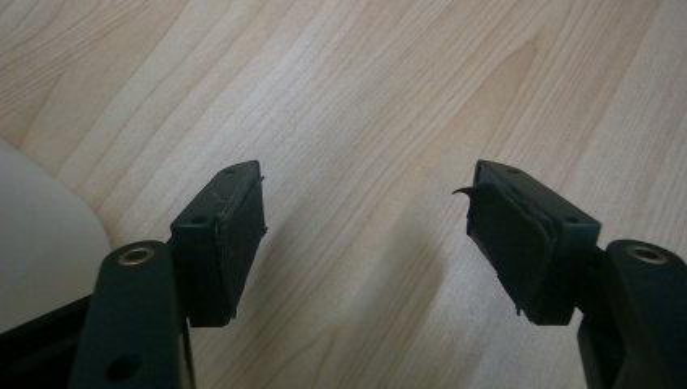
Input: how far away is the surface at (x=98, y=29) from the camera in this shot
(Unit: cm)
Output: 13.7 cm.
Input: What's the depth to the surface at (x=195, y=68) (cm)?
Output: 13.4 cm.
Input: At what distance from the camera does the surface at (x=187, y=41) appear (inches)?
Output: 5.5 in.
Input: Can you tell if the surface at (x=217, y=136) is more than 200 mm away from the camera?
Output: No.
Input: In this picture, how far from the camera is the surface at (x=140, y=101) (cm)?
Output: 12.8 cm.
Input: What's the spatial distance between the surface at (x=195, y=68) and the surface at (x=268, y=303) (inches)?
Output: 3.6 in.
